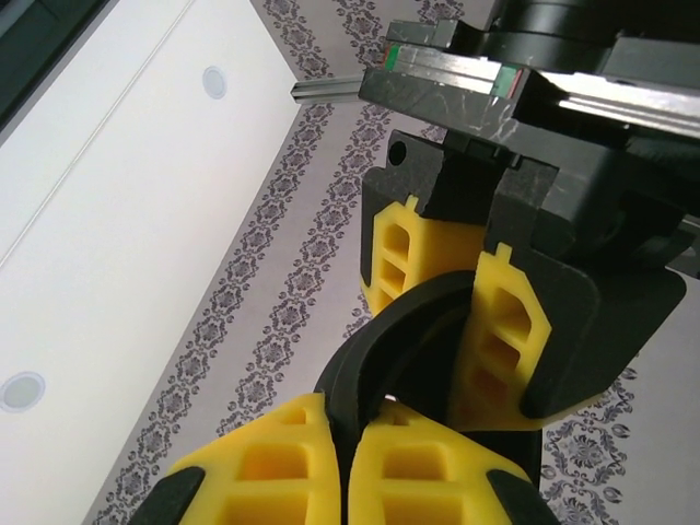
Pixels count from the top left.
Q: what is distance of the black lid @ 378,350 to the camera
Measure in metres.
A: 0.091 metres.
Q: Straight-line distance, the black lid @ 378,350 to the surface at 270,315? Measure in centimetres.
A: 60.7 centimetres.
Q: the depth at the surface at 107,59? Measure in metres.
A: 0.650 metres.
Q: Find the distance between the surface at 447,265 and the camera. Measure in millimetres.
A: 122 millimetres.
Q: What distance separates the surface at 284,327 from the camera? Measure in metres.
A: 0.659 metres.
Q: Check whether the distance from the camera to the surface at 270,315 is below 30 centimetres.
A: No.
